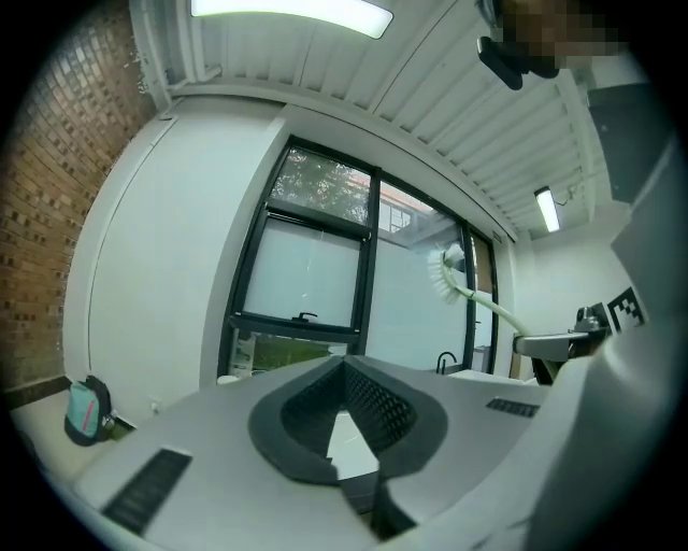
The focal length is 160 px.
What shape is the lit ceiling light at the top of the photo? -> It is a long rectangle that looks slightly curved through the lens.
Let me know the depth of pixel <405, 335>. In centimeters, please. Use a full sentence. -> From where the picture was taken, pixel <405, 335> is about 161cm away.
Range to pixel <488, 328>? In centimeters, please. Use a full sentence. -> Pixel <488, 328> is at a depth of 240cm.
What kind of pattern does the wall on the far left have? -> It has a brick pattern of small brownish rectangular blocks.
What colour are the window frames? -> The window frames are black or very dark grey.
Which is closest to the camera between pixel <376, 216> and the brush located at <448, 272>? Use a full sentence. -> Out of pixel <376, 216> and the brush located at <448, 272>, closest to the camera is the brush located at <448, 272>.
